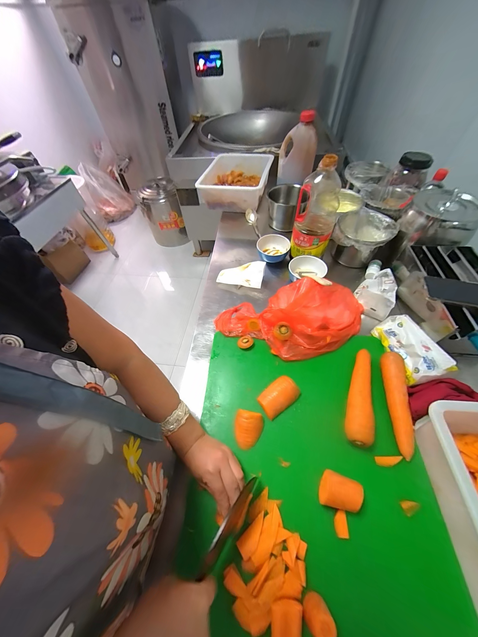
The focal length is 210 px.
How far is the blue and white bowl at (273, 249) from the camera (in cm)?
71.1
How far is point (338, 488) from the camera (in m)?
0.322
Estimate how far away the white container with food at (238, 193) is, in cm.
95.9
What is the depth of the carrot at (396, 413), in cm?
41.1
